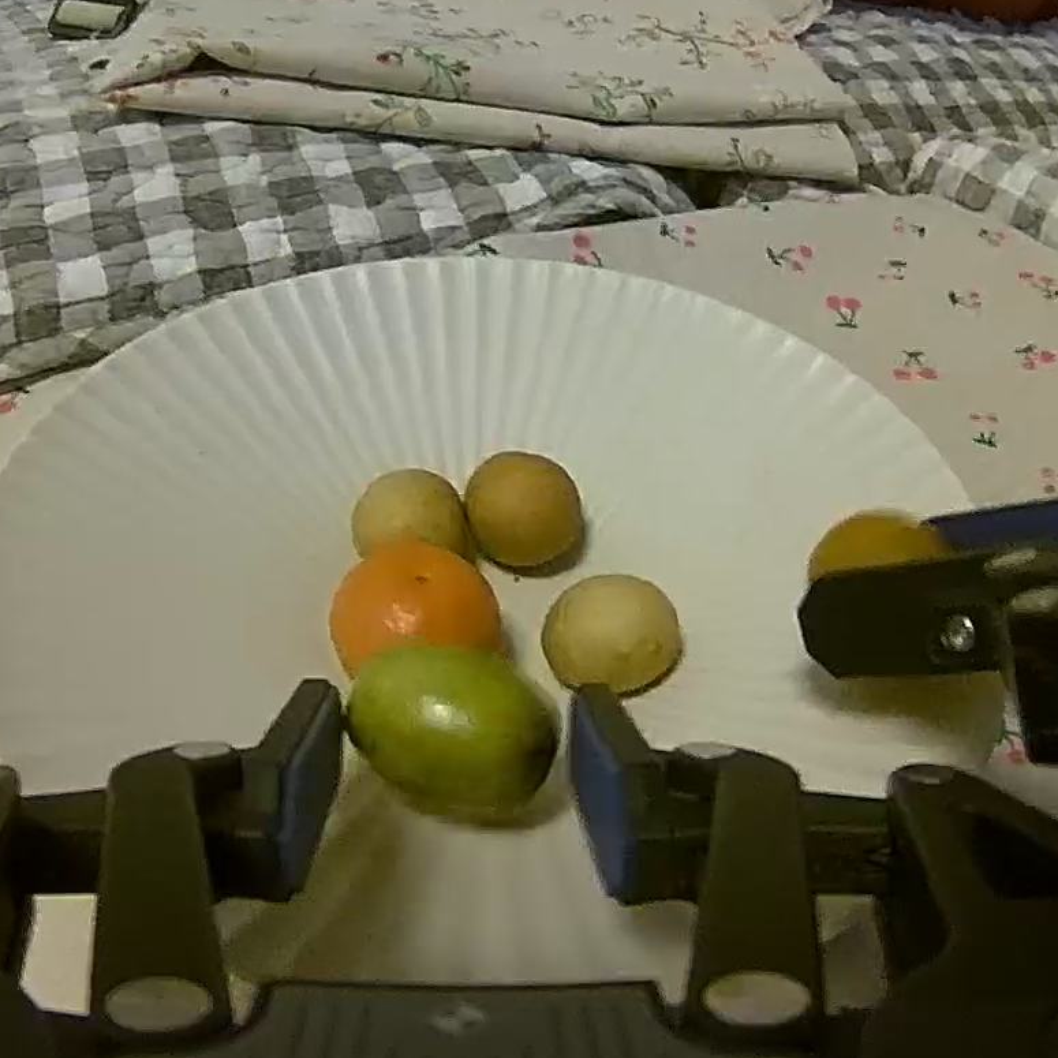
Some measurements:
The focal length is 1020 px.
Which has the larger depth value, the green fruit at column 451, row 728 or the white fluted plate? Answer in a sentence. The white fluted plate is more distant.
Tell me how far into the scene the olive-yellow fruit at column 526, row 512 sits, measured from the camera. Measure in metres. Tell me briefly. 0.229 m, roughly.
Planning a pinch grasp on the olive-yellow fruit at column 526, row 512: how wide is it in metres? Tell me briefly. 0.025 m or so.
